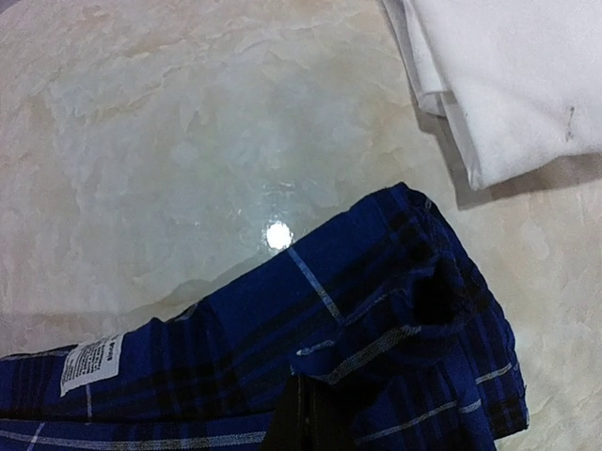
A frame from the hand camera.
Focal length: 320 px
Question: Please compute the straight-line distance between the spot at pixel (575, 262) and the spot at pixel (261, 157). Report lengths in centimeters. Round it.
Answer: 20cm

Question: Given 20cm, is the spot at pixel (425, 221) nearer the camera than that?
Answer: yep

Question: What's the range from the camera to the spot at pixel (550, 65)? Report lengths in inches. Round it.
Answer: Around 4in.

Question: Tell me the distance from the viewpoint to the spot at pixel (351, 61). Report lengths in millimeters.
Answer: Its depth is about 173mm.

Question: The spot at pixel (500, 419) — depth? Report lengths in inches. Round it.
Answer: Depth: 5in.

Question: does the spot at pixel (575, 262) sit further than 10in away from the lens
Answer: nope

